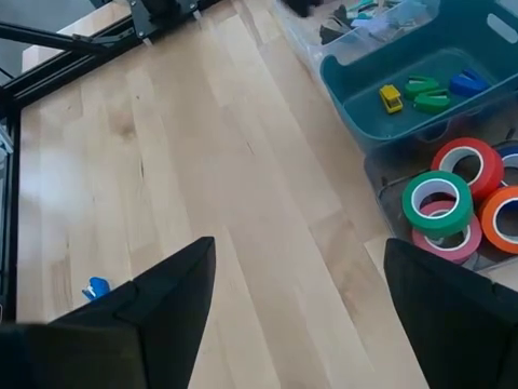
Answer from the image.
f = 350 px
If a pan meant to centre the teal bin at [477, 37] went the right way but far too far, which edge of the view would the teal bin at [477, 37] drift toward, left or right?
=> left
If a spotlight crossed the photo starting at the right edge, would it light the glossy green tape roll before or after lighting the centre?
=> before
Would you agree or disagree with calling it a mistake to say the glossy green tape roll is right of the gripper from the camera's view?
=> disagree
